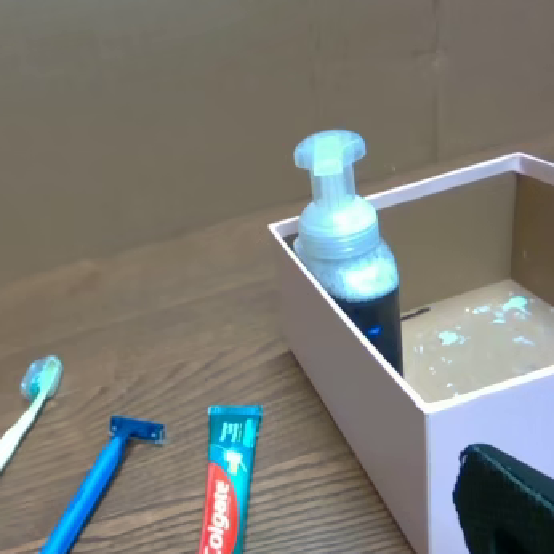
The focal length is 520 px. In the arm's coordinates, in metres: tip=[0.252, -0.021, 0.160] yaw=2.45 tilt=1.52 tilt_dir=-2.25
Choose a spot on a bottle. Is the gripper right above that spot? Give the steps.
Bottle: at (341, 250)
Spot straight below the gripper: below the picture
Offset right in the picture ≈ 0.060 m
Offset up in the picture ≈ 0.177 m
Picture right, in the arm's axes = (cos(yaw), sin(yaw)) = (cos(2.45), sin(2.45)) = (-0.770, 0.638)
Picture up, in the arm's axes = (-sin(yaw), cos(yaw)) = (-0.638, -0.770)
Move = offset right · picture right + offset up · picture up = 0.060 · (-0.770, 0.638) + 0.177 · (-0.638, -0.770) = (-0.159, -0.098) m
New position = tip + move = (0.252, -0.021) + (-0.159, -0.098) = (0.093, -0.119) m
Length of the move = √((-0.159)² + (-0.098)²) = 0.187 m
Lined up (within 0.02 m)? 0.187 ≥ 0.02, so no
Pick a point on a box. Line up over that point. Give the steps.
Box: at (516, 226)
Spot straight below the gripper: below the picture
Offset right in the picture ≈ 0.207 m
Offset up in the picture ≈ 0.286 m
Picture right, in the arm's axes = (cos(yaw), sin(yaw)) = (cos(2.45), sin(2.45)) = (-0.770, 0.638)
Picture up, in the arm's axes = (-sin(yaw), cos(yaw)) = (-0.638, -0.770)
Move = offset right · picture right + offset up · picture up = 0.207 · (-0.770, 0.638) + 0.286 · (-0.638, -0.770) = (-0.342, -0.088) m
New position = tip + move = (0.252, -0.021) + (-0.342, -0.088) = (-0.090, -0.109) m
Length of the move = √((-0.342)² + (-0.088)²) = 0.353 m
Already lined up (within 0.02 m)? 0.353 ≥ 0.02, so no
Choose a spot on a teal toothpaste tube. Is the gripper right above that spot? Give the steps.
Teal toothpaste tube: at (234, 421)
Spot straight below the gripper: below the picture
Offset right in the picture ≈ -0.017 m
Offset up in the picture ≈ 0.178 m
Picture right, in the arm's axes = (cos(yaw), sin(yaw)) = (cos(2.45), sin(2.45)) = (-0.770, 0.638)
Picture up, in the arm's axes = (-sin(yaw), cos(yaw)) = (-0.638, -0.770)
Move = offset right · picture right + offset up · picture up = -0.017 · (-0.770, 0.638) + 0.178 · (-0.638, -0.770) = (-0.100, -0.148) m
New position = tip + move = (0.252, -0.021) + (-0.100, -0.148) = (0.152, -0.169) m
Length of the move = √((-0.100)² + (-0.148)²) = 0.179 m
Lined up (within 0.02 m)? 0.179 ≥ 0.02, so no
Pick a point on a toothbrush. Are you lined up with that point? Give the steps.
Toothbrush: at (42, 375)
Spot straight below the gripper: below the picture
Offset right in the picture ≈ -0.170 m
Offset up in the picture ≈ 0.258 m
Picture right, in the arm's axes = (cos(yaw), sin(yaw)) = (cos(2.45), sin(2.45)) = (-0.770, 0.638)
Picture up, in the arm's axes = (-sin(yaw), cos(yaw)) = (-0.638, -0.770)
Move = offset right · picture right + offset up · picture up = -0.170 · (-0.770, 0.638) + 0.258 · (-0.638, -0.770) = (-0.034, -0.307) m
New position = tip + move = (0.252, -0.021) + (-0.034, -0.307) = (0.218, -0.328) m
Length of the move = √((-0.034)² + (-0.307)²) = 0.309 m
Lined up (within 0.02 m)? 0.309 ≥ 0.02, so no
